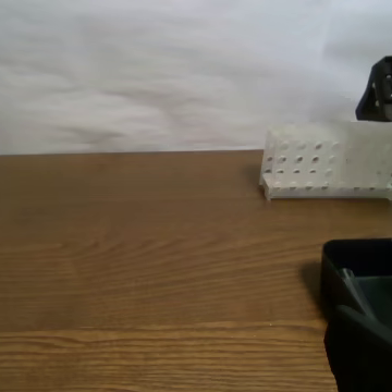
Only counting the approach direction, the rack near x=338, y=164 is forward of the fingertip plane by 36.8 cm.
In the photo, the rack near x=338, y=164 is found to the right of the gripper.
